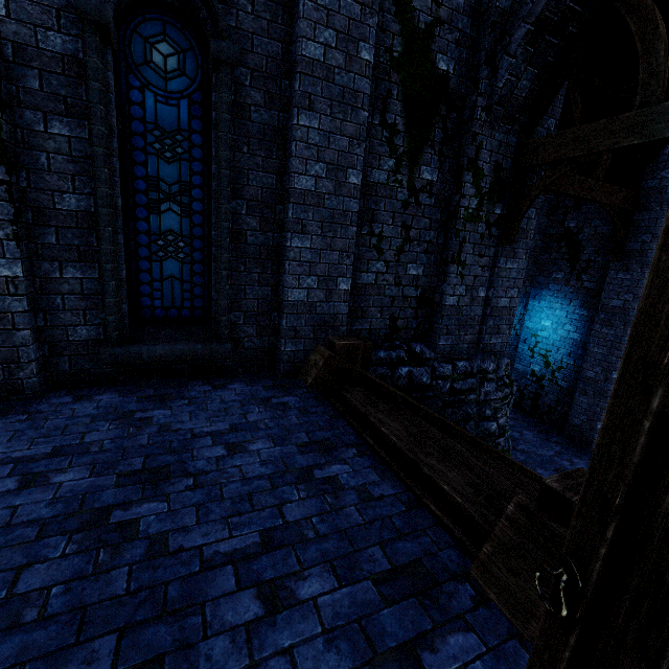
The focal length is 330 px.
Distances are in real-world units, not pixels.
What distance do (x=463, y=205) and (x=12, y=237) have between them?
595 cm

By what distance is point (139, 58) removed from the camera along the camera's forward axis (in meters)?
3.97

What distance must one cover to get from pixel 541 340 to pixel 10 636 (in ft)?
41.9

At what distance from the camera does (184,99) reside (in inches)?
167

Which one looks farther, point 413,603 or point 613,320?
point 613,320

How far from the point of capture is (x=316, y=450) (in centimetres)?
329

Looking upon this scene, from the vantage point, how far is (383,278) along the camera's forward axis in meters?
5.62

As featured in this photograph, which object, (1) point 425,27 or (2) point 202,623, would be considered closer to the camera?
(2) point 202,623

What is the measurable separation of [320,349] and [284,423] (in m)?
1.08

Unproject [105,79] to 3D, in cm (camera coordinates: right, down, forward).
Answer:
(-240, -266, 350)

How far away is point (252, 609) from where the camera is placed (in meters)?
1.80

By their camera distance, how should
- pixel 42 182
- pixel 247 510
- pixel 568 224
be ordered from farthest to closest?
pixel 568 224 → pixel 42 182 → pixel 247 510

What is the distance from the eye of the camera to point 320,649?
1.65 meters

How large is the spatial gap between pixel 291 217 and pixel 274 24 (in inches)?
88.6

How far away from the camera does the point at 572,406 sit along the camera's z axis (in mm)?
10031

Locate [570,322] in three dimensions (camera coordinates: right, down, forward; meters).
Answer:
(7.26, -0.37, 10.30)

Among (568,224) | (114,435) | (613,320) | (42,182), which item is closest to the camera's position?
(114,435)

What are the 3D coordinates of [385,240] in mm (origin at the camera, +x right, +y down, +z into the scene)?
(826, -1525, 5453)

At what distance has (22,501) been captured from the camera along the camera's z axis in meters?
2.37

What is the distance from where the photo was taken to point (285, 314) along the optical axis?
4781 millimetres

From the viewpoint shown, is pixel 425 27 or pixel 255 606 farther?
pixel 425 27

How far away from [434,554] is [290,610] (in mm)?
1007

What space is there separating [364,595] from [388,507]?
2.46ft
